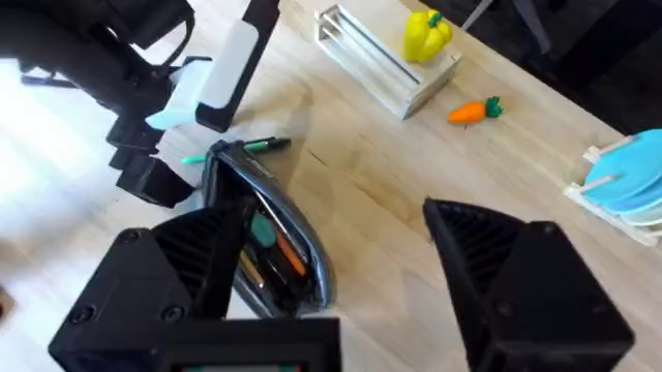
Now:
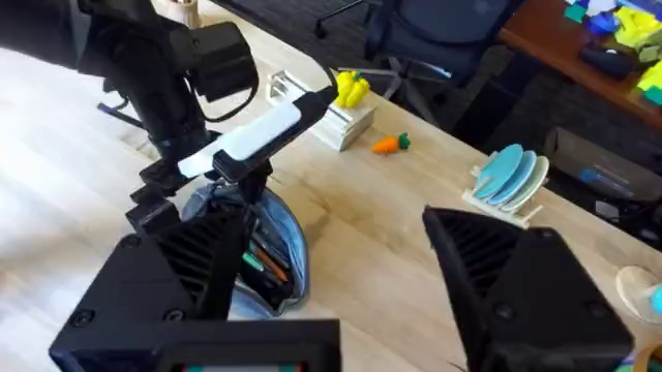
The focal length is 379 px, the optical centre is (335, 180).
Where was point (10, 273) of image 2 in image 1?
[32, 258]
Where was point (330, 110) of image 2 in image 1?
[394, 63]
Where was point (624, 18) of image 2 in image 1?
out of view
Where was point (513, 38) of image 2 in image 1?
out of view
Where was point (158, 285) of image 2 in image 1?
on the gripper
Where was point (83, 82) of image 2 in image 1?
hidden
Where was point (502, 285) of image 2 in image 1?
on the gripper
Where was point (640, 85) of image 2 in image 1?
out of view
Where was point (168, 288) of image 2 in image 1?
on the gripper
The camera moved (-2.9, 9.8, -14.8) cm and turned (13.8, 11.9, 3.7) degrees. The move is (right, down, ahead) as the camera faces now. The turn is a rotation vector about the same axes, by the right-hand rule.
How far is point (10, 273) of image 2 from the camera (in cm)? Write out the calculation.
In image 1: (32, 258)
Lens distortion: small
Without the rotation = (32, 258) rotated by (-13.8, -11.9, -3.7) degrees = (-161, 425)
Parallax in x = -161 - 10 = -171 px
Pixels from centre = -161 - 335 = -496 px
Depth = (focal length · move right - pixels from centre · move ahead) / parallax = (379 · (-2.9) - (-496) · (-14.8)) / (-171) = (-1099.1 - 7340.8) / (-171) = -8439.9 / (-171) = 49.4 cm
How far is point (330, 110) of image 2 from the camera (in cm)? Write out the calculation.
In image 1: (394, 63)
Lens distortion: small
Without the rotation = (394, 63) rotated by (-13.8, -11.9, -3.7) degrees = (309, 158)
Parallax in y = 158 - 110 = 48 px
Pixels from centre = 158 - 180 = -22 px
Depth = (focal length · move down - pixels from centre · move ahead) / parallax = (379 · 9.8 - (-22) · (-14.8)) / 48 = (3714.2 - 325.6) / 48 = 3388.6 / 48 = 70.6 cm
